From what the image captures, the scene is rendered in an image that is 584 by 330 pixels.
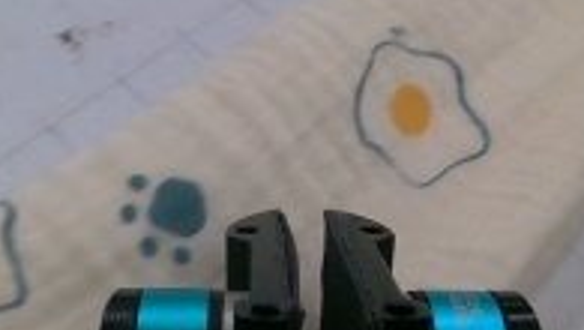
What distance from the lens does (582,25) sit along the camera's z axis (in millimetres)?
156

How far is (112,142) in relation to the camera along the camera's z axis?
0.097 m

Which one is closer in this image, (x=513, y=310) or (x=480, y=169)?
(x=513, y=310)

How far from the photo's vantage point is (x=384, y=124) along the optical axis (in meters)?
0.119

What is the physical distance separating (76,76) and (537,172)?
0.323 ft

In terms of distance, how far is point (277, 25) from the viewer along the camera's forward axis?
0.122 meters

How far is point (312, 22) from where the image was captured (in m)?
0.122

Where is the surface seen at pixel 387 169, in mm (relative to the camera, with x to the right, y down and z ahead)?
(16, 1, 115)

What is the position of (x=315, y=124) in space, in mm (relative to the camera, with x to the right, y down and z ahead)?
(4, -6, 111)

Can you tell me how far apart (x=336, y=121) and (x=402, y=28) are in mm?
29

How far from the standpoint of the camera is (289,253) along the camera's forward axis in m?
0.087

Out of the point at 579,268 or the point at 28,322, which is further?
the point at 579,268

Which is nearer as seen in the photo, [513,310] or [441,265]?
[513,310]

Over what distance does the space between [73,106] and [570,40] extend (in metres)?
0.110

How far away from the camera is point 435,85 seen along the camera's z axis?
12.9 centimetres

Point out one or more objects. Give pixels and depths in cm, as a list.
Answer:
- cloth [441,58]: 13.3 cm

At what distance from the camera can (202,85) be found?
106 millimetres

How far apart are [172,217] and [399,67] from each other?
0.183 ft
